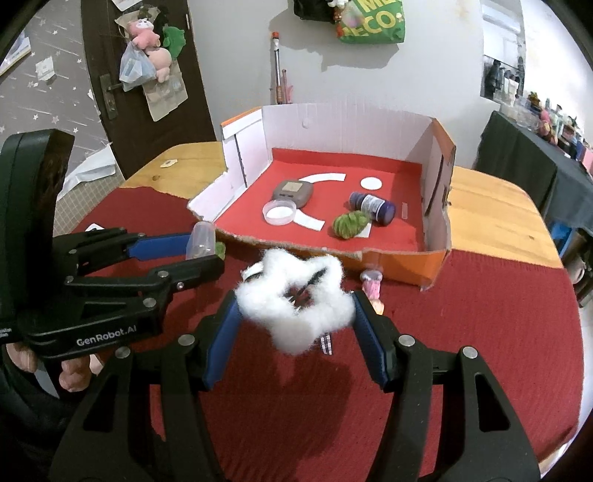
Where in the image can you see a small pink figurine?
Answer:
column 372, row 284
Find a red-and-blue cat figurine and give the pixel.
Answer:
I can't tell, because I don't see any red-and-blue cat figurine.
